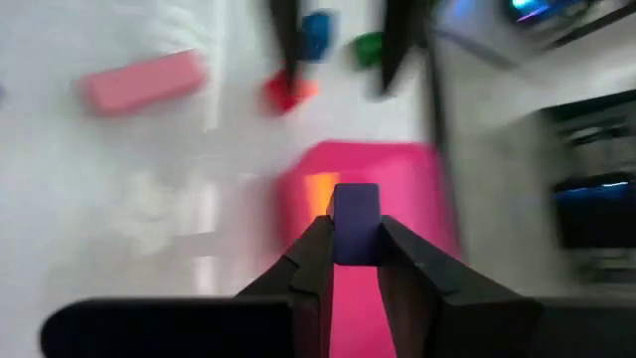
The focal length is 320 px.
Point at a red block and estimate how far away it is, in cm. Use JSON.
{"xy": [142, 84], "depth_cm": 21.2}
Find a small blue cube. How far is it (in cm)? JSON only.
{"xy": [316, 26], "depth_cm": 30.1}
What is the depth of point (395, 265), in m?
0.081
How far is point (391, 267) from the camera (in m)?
0.085
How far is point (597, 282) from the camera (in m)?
2.245
